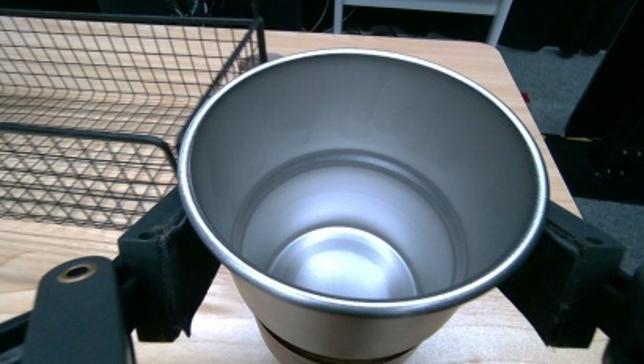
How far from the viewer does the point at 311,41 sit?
396mm

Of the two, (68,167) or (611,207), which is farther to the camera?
(611,207)

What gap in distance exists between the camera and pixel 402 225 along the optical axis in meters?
0.12

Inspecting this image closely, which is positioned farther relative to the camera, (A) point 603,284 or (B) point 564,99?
(B) point 564,99

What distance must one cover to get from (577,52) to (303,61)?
7.406 feet

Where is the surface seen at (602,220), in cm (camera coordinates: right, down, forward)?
(78.4, 10.8, 95.2)

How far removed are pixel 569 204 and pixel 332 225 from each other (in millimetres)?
175

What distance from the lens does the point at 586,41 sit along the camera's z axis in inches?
69.42

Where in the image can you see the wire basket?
(106, 120)

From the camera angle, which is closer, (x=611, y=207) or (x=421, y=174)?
(x=421, y=174)

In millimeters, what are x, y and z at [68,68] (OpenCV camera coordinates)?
(-257, -115, 341)

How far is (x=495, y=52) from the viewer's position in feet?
1.23

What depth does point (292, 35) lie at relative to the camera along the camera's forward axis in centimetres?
40.8

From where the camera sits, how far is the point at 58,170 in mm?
242

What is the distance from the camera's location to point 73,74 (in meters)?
0.34

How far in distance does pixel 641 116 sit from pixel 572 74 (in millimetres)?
804

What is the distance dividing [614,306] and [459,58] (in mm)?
349

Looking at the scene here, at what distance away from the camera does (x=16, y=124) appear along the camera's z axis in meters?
0.14
